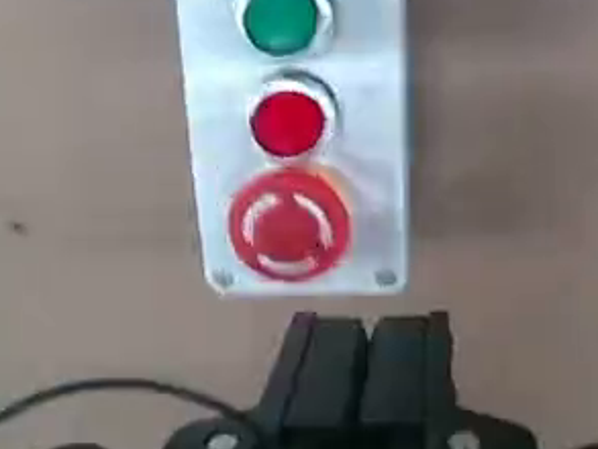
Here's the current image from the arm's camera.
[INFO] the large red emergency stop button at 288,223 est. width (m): 0.038
